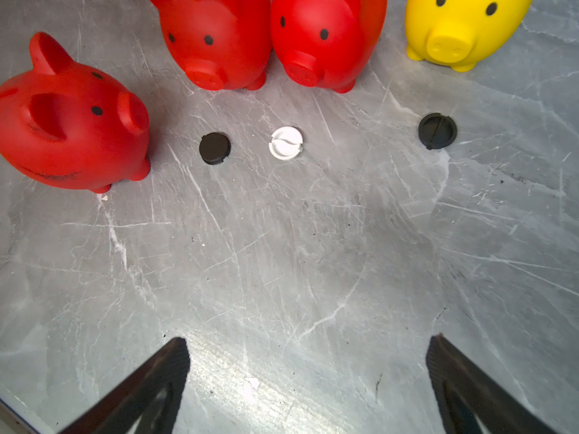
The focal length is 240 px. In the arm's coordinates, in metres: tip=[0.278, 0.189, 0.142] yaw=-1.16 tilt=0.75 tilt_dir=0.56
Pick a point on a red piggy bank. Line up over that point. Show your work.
Red piggy bank: at (67, 124)
Spot straight below the gripper: (329, 314)
Error right in the image: about -0.201 m
Error up in the image: about 0.138 m
Image right, in the arm's axes = (cos(yaw), sin(yaw)) = (cos(-1.16), sin(-1.16)) = (0.399, -0.917)
Image up, in the arm's axes = (-sin(yaw), cos(yaw)) = (0.917, 0.399)
Move = error right * image right + error up * image up = -0.201 * (0.399, -0.917) + 0.138 * (0.917, 0.399) = (0.046, 0.239) m
Target = tip + move = (0.278, 0.189) + (0.046, 0.239) = (0.324, 0.428) m
Distance to move = sqrt(0.046^2 + 0.239^2) = 0.243 m
Lined up before moving (within 0.02 m)? 0.243 >= 0.02, so no
